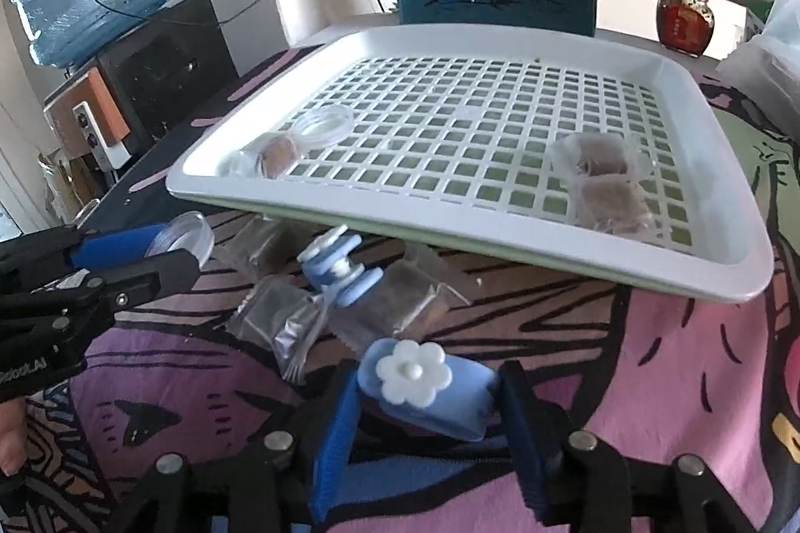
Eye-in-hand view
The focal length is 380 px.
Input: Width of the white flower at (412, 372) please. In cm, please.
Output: 2 centimeters
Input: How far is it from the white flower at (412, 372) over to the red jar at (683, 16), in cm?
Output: 51 centimeters
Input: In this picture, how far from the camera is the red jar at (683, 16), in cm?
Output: 31 centimeters
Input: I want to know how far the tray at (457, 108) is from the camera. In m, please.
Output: 0.23 meters
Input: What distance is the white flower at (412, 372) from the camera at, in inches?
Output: 4 inches
